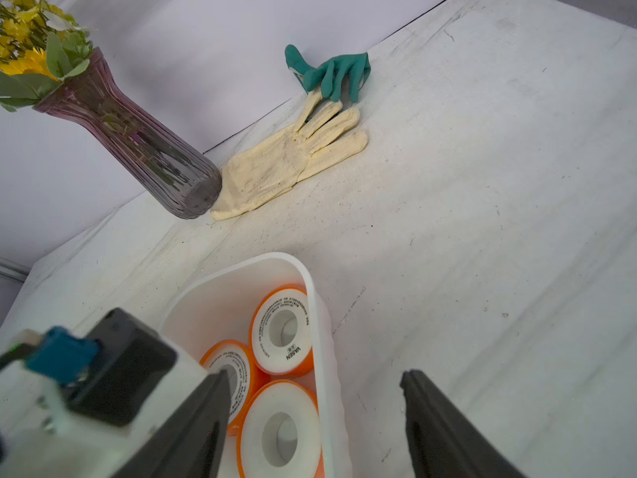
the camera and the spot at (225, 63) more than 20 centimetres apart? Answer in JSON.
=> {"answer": true}
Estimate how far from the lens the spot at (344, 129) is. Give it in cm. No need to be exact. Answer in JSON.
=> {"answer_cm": 36}
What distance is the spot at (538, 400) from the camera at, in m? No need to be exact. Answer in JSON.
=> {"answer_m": 0.17}
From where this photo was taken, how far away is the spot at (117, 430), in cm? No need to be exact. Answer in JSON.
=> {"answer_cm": 11}
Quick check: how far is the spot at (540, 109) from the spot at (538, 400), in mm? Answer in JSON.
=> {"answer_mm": 247}
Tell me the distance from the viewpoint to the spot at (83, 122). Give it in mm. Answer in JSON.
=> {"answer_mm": 311}
